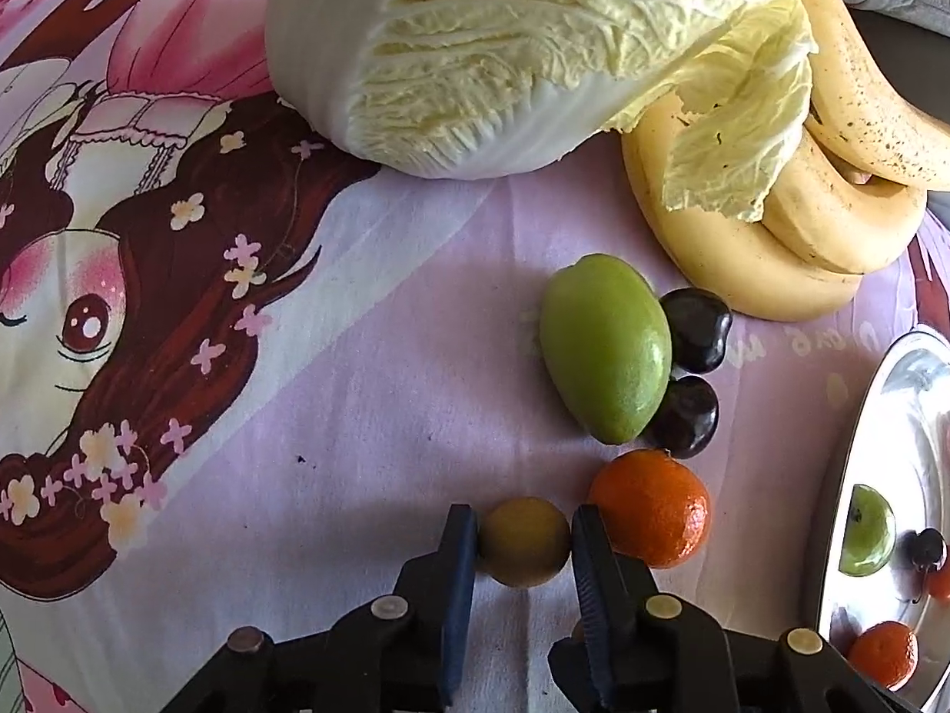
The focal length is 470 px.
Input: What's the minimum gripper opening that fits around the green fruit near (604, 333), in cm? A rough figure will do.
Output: 4 centimetres
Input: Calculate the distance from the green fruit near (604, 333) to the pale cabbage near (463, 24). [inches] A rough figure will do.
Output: 3 inches
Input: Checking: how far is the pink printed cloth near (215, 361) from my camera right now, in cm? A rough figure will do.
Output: 12 centimetres
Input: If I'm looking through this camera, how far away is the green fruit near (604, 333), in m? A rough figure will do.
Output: 0.12 metres
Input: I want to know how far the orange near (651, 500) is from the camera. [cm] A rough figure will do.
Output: 12 centimetres
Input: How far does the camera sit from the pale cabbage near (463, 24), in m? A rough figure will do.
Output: 0.07 metres
